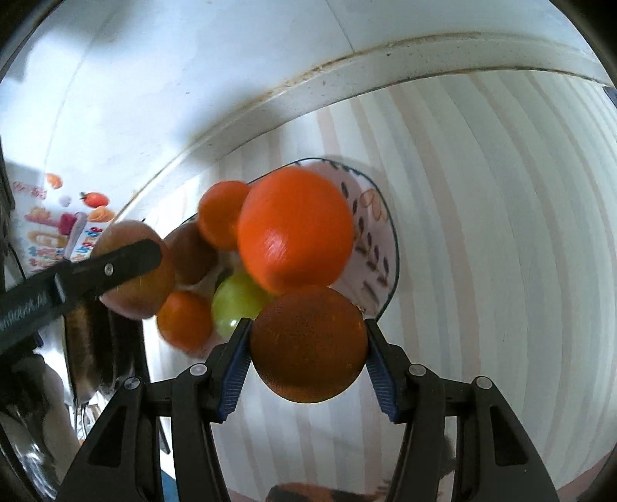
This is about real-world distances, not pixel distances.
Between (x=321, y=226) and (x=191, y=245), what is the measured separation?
0.14m

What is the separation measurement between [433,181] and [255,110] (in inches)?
7.49

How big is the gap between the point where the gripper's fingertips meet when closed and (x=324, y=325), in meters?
0.04

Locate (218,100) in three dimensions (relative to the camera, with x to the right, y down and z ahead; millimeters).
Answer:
(-94, -173, 198)

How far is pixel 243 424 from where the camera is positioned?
220 millimetres

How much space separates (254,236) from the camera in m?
0.13

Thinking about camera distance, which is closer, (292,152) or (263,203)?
(263,203)

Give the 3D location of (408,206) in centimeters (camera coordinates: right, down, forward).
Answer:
(8.0, -4.4, 17.2)

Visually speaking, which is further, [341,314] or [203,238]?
[203,238]

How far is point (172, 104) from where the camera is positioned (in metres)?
0.18

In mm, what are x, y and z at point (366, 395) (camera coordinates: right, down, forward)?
(49, 108, 169)

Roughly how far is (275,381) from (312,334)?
0.089ft

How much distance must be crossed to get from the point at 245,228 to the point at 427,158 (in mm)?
156

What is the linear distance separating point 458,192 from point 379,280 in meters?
0.10

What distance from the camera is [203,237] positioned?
8.43 inches

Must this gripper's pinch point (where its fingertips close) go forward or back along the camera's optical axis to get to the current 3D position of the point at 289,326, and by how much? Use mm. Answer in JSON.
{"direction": "back", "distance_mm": 36}

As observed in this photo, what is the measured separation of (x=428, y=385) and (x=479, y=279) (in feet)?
0.40

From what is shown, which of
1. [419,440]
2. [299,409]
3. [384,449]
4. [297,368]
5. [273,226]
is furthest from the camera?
[299,409]

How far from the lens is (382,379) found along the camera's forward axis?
0.253ft

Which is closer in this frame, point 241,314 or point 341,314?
point 341,314

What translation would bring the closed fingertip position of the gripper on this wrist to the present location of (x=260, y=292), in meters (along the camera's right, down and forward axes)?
(-0.036, -0.014, 0.045)

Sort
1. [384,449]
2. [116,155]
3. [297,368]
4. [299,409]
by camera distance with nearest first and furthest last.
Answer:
[297,368] < [384,449] < [299,409] < [116,155]

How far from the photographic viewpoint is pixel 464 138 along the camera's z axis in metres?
0.15

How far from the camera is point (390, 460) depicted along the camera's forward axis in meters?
0.15

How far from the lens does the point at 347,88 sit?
19.5 centimetres

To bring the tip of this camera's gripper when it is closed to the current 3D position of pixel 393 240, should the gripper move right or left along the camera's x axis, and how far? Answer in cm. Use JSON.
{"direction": "right", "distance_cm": 5.5}

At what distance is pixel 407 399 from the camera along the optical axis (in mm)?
63
